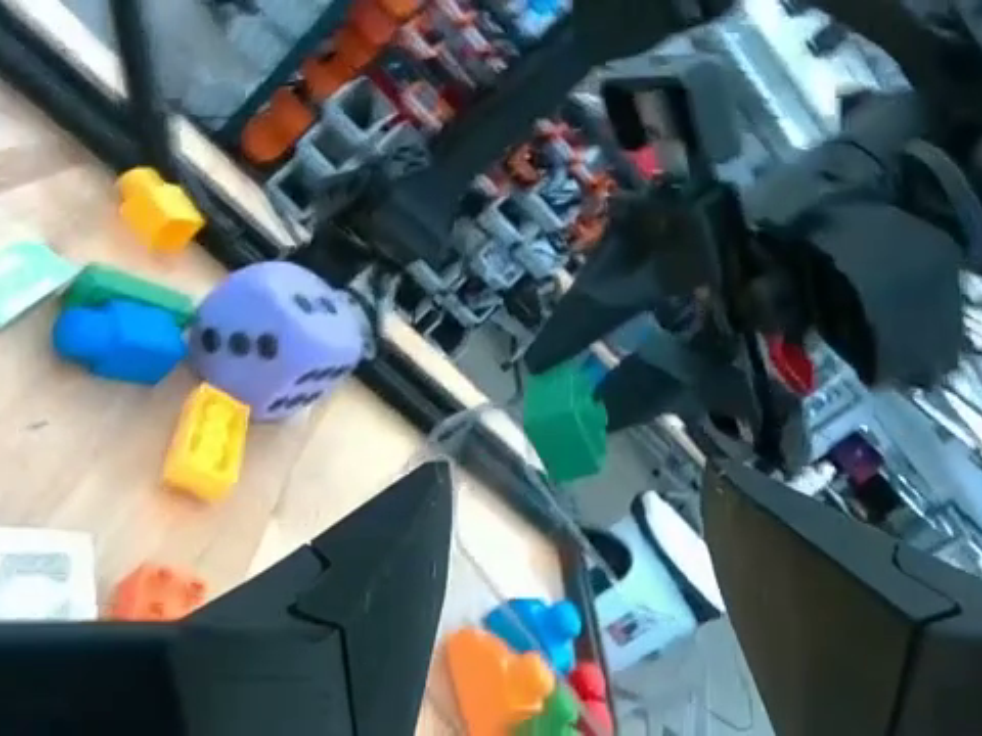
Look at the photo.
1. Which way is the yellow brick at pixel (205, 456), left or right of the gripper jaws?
left
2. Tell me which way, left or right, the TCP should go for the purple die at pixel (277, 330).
left
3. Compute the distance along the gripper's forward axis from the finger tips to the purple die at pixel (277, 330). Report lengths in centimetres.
29.0 cm
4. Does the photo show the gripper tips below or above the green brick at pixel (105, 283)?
below
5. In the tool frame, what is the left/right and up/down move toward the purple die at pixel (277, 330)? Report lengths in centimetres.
left 15.5 cm, then down 6.3 cm
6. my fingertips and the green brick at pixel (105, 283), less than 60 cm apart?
yes
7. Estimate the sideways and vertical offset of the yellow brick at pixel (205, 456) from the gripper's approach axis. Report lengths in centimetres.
left 17.8 cm, then down 11.4 cm
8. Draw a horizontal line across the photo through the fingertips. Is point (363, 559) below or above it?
below
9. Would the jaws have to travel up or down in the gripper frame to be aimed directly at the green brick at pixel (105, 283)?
down
